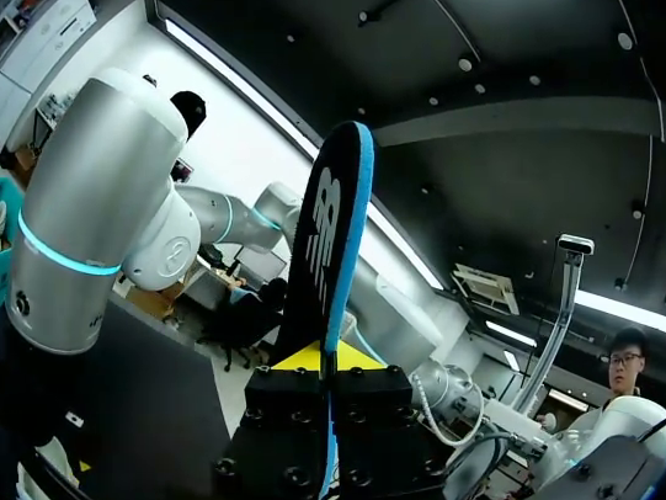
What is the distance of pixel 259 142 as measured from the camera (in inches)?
116.33

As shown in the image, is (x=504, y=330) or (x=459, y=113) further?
(x=504, y=330)

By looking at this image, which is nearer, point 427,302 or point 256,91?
point 256,91

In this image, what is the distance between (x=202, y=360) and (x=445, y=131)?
94.57 inches

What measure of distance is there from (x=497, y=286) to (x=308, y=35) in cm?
402.1

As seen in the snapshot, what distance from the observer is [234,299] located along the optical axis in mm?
2355

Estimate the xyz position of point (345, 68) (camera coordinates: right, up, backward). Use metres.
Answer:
(0.149, 2.097, -2.478)

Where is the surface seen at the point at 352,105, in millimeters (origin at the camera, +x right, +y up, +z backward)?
(262, 1885, -3017)

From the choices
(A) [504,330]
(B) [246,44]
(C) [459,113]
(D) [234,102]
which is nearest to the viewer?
(C) [459,113]

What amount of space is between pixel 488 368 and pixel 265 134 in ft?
22.145

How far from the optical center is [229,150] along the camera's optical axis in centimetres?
279.5

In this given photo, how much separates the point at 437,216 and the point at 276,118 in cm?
282.9

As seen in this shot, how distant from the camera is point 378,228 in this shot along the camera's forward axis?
4.008 meters

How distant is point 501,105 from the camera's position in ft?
4.357

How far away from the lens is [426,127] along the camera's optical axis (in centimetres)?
212.4

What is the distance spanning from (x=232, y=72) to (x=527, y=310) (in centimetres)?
539.1

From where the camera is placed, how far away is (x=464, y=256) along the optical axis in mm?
4195

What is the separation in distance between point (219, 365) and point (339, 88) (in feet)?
11.533

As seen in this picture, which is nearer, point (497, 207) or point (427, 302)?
point (497, 207)

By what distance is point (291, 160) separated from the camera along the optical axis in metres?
3.202

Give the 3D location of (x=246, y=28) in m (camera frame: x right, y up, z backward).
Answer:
(-1.038, 2.664, -2.160)

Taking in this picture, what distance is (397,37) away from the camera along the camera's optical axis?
171.7 centimetres

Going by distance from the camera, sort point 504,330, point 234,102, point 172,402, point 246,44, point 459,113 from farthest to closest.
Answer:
point 504,330
point 234,102
point 246,44
point 459,113
point 172,402
